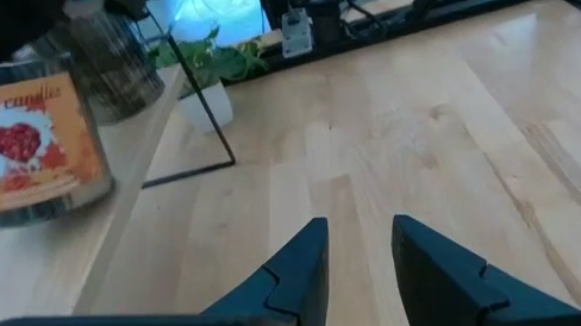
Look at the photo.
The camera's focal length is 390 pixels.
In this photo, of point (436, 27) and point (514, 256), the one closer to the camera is point (514, 256).
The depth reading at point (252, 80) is 67 cm.
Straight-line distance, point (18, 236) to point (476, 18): 64 cm.
